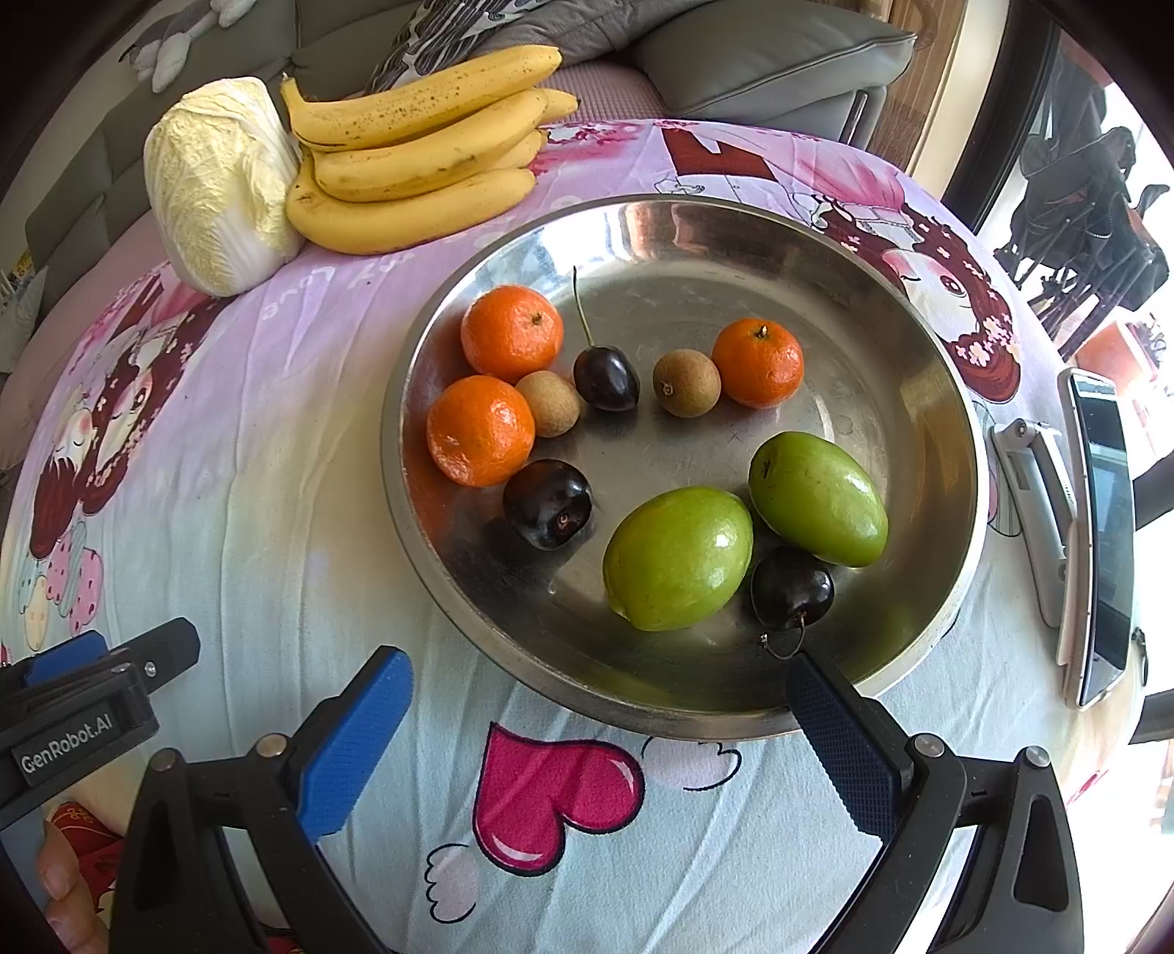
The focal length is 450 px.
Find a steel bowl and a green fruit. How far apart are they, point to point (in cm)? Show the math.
Steel bowl: at (670, 269), depth ≈ 20.3 cm
Green fruit: at (679, 555), depth ≈ 11.9 cm
Gap in the image plane ≈ 13.7 cm
Depth gap = 20.3 - 11.9 = 8.4 cm
Total distance = √(gap in the image plane² + depth gap²) = √(13.7² + 8.4²) = 16.1 cm
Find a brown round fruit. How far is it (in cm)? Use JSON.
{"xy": [687, 382], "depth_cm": 15.5}
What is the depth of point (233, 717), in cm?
12.8
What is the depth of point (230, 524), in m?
0.161
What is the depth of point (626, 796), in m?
0.119
